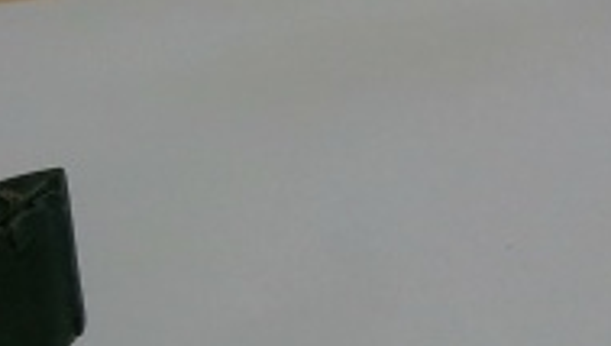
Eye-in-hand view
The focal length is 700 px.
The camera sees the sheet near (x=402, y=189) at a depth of 25.5cm.
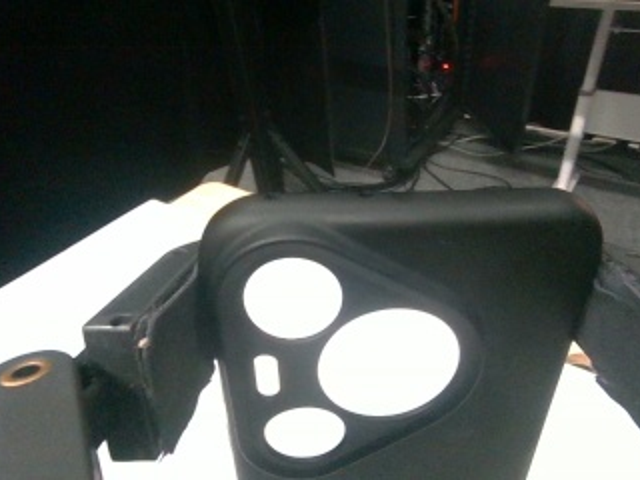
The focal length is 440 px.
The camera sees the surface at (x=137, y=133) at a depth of 127.6cm.
